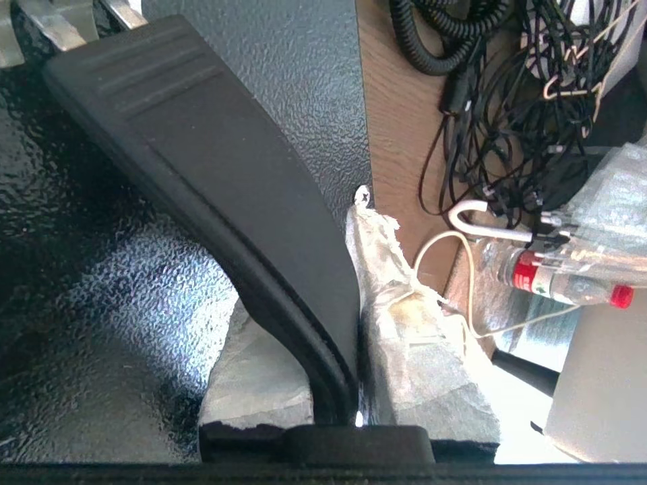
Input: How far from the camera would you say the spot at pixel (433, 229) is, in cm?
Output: 74.4 centimetres
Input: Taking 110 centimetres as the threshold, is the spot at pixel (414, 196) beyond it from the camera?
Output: no
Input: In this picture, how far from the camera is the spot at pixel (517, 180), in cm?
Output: 88.2 centimetres
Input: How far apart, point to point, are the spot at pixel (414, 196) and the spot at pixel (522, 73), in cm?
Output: 32.7 centimetres
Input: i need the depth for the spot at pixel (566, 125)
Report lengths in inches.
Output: 34.6 inches
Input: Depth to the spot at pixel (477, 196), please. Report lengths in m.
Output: 0.788 metres
